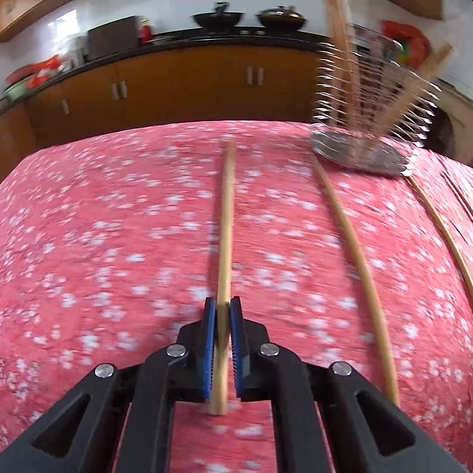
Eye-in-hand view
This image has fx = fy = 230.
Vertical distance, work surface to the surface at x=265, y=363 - 0.046m
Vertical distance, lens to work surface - 0.126m
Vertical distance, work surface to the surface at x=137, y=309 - 0.000m
